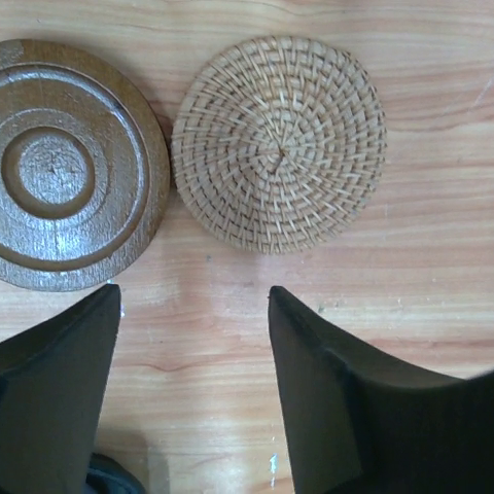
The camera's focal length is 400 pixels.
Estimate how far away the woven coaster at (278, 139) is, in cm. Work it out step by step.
True span ≈ 9.7 cm
Edge pixels: (278, 37), (278, 252)
Apparent span = 252 - 37 = 215 px
Depth = focal length × true span / apparent span = 400 × 9.7 / 215 = 18.0 cm
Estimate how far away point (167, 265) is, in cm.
20.0
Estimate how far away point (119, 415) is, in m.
0.22
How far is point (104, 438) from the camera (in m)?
0.23
